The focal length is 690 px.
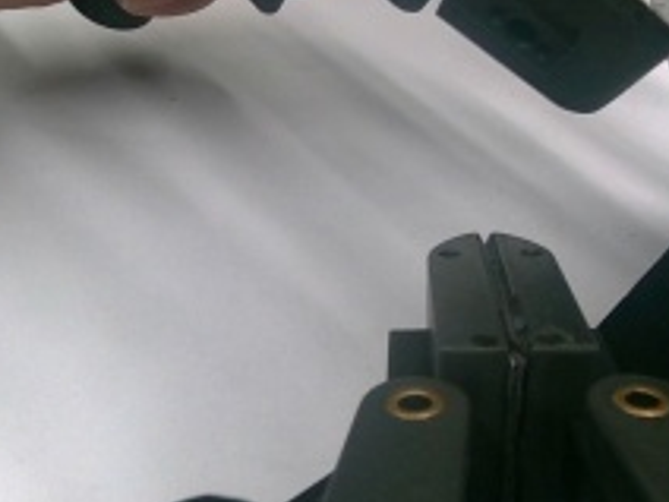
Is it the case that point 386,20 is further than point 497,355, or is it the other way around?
point 386,20

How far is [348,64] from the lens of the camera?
0.217 m

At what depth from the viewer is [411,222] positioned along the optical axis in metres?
0.173

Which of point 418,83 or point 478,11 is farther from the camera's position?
point 418,83

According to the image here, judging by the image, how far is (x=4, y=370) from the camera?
15.2 cm

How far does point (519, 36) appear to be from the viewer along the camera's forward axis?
0.131m

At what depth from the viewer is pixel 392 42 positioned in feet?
0.734

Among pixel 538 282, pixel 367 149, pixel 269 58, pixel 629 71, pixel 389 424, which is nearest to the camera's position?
pixel 389 424

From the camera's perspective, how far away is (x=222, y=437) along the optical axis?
0.140 metres

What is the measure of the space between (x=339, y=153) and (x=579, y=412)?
12.8 cm

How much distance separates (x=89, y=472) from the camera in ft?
0.450

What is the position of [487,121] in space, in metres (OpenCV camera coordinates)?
(0.045, -0.038, 0.197)

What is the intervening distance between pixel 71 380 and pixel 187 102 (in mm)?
91

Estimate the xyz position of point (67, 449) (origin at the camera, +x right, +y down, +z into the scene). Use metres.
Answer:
(-0.051, 0.038, 0.140)

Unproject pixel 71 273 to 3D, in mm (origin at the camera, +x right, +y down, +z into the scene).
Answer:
(-60, 5, 168)

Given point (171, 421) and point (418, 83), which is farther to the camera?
point (418, 83)

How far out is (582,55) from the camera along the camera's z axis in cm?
12.9

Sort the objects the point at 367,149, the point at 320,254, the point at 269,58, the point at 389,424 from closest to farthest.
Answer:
the point at 389,424 < the point at 320,254 < the point at 367,149 < the point at 269,58

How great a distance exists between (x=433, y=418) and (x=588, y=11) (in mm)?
92

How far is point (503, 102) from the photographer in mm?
202

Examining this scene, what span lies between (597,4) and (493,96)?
0.082m

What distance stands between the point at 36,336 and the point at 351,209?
7.7 cm
